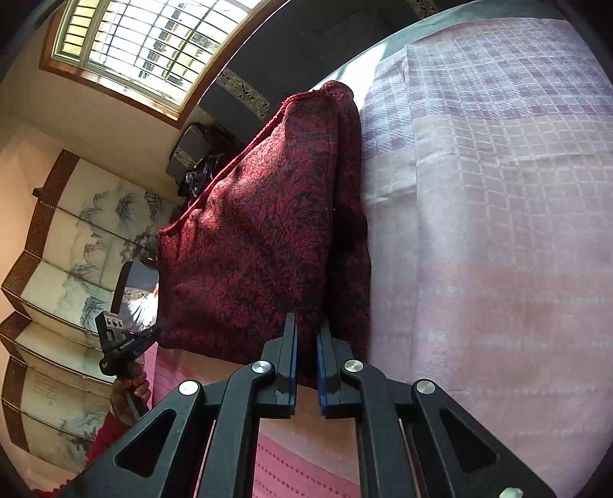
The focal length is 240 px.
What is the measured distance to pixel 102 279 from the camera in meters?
1.47

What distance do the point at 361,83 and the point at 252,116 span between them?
112.0 centimetres

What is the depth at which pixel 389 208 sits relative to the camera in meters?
0.15

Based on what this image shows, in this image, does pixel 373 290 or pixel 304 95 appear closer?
pixel 373 290

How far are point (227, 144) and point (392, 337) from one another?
155.3cm

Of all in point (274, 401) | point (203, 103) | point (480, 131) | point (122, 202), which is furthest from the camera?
point (122, 202)

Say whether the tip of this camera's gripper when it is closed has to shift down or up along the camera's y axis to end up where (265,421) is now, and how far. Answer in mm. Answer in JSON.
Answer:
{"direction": "down", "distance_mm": 95}

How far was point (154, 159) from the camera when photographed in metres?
1.51

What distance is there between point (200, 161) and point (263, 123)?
40.8 centimetres

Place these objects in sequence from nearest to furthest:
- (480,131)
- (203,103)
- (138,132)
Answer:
1. (480,131)
2. (203,103)
3. (138,132)

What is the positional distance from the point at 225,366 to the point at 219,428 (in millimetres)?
188

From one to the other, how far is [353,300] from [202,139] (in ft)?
5.23

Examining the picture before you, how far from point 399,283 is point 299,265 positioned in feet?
0.19

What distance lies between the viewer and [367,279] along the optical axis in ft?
0.46

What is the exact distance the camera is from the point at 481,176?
99mm

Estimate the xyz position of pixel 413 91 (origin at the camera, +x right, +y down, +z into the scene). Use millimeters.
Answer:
(89, -140, 145)

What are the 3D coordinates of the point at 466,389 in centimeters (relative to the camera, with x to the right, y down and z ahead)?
(6.9, 5.5, 7.3)

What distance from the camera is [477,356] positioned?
0.248 feet

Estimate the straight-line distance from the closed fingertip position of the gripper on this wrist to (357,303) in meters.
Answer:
0.03

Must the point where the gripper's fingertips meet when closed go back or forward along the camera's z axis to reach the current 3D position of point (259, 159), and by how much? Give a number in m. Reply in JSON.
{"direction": "forward", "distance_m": 0.057}

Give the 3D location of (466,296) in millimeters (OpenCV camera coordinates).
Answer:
(71, 16, 87)

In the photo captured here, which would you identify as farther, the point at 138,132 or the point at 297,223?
the point at 138,132

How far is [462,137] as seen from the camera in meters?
0.11

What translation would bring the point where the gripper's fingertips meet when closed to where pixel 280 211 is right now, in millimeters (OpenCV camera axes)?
(-17, -67, 15)

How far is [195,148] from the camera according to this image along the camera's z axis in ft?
4.46

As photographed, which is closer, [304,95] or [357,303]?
[357,303]

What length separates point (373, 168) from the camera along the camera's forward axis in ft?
0.57
